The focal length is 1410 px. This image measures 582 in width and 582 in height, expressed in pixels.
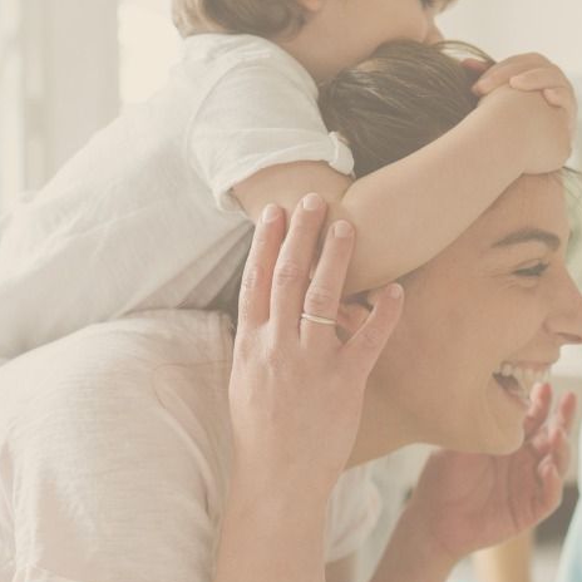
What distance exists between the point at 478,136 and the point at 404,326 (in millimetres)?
170

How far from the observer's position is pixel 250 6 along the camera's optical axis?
1318 mm

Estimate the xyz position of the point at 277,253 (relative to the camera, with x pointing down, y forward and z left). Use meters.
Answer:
(-0.03, 0.98, 0.01)

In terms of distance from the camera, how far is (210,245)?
1.15m

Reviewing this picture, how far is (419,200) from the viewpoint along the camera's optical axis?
1030 millimetres

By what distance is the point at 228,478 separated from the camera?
1015mm

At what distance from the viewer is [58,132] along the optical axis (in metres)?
3.89

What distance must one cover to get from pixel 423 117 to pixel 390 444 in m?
0.27

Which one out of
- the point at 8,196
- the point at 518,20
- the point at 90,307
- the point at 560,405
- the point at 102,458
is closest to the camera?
the point at 102,458

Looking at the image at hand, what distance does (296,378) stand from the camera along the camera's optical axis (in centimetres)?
93

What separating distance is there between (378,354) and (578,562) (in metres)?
0.71

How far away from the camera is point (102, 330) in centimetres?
103

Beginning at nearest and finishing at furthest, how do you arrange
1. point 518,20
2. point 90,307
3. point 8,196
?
1. point 90,307
2. point 8,196
3. point 518,20

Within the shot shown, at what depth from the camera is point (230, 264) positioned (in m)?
1.19

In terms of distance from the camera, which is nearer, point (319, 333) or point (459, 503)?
point (319, 333)

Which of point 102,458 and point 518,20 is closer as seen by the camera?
point 102,458

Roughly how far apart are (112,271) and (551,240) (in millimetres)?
360

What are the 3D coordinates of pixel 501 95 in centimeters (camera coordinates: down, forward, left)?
(-15, 111, -17)

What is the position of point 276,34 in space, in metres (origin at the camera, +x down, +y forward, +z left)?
(-0.24, 1.32, 0.01)

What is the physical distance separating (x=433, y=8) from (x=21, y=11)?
7.48ft

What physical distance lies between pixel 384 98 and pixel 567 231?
0.64 ft

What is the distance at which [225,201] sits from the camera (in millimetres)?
1088

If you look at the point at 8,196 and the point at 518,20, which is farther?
the point at 518,20
